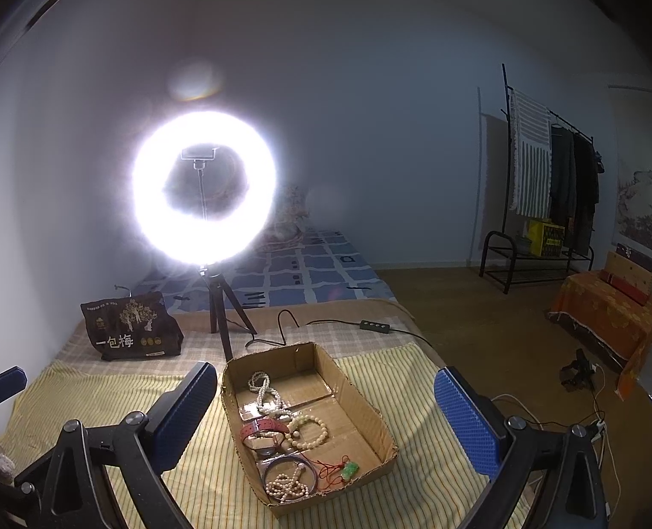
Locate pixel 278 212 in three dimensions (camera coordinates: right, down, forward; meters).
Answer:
(-0.220, -0.244, 1.198)

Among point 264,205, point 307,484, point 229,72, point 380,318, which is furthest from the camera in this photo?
point 229,72

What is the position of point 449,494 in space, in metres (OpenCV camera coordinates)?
(0.158, 0.283, 0.205)

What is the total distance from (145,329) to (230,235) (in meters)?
0.28

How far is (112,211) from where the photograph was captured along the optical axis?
0.76 meters

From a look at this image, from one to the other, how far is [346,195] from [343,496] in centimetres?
170.0

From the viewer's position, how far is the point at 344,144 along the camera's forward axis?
1.63 m

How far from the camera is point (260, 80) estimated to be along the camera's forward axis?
4.593 feet

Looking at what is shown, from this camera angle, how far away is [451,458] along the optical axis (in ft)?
0.85

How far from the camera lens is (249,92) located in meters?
1.42

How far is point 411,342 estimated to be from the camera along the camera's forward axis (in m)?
0.53

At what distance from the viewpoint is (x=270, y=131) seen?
5.050 feet

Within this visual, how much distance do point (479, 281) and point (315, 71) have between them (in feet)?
6.20

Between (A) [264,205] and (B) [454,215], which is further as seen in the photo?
(B) [454,215]

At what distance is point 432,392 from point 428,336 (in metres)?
0.81

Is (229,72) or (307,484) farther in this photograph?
(229,72)

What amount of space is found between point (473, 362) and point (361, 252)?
1.15 metres

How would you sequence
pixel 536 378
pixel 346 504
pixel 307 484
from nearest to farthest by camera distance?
pixel 346 504, pixel 307 484, pixel 536 378

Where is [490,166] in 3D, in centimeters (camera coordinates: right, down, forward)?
(136.2, -84.9, 177.3)

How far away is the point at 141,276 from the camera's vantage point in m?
0.98

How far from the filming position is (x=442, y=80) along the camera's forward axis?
151.0cm

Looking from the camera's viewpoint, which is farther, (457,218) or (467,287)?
(457,218)

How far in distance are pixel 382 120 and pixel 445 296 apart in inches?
48.99
